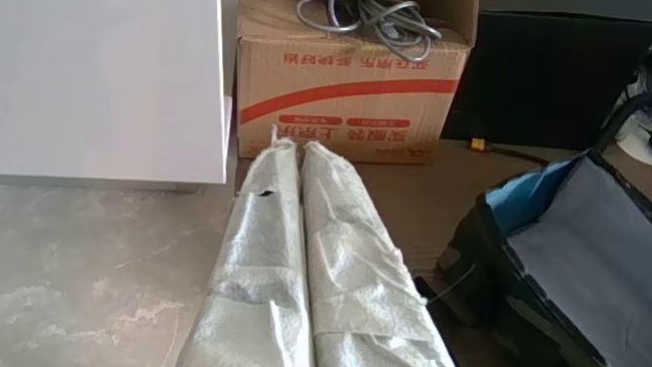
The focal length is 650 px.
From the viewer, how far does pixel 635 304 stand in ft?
2.87

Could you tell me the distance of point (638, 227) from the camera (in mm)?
828

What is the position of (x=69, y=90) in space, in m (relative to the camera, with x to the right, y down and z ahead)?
(-0.286, -0.105, 0.692)

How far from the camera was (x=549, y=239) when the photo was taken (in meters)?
0.94

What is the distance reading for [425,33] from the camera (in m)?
0.83

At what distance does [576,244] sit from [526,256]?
6.9cm

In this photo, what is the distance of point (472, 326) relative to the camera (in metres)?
0.84

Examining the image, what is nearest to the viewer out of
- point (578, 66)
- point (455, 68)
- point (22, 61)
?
point (22, 61)

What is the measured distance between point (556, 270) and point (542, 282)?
29mm

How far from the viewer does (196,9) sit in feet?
2.01

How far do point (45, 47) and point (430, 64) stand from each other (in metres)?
0.48

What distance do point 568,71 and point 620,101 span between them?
0.662 feet

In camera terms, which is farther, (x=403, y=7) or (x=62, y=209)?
(x=62, y=209)

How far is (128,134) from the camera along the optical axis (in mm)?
749

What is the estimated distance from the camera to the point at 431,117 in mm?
944

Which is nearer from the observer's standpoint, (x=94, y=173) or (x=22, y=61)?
(x=22, y=61)

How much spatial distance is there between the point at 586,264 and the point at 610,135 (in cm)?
25.2

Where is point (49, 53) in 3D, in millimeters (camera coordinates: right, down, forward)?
(-290, -138, 649)

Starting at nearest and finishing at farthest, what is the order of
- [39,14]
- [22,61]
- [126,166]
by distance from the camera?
[39,14] → [22,61] → [126,166]

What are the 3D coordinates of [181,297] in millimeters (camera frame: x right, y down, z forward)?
(-189, 151, 835)

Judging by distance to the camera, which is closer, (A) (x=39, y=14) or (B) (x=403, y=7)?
(A) (x=39, y=14)

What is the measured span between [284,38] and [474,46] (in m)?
0.27

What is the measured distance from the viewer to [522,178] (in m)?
0.82
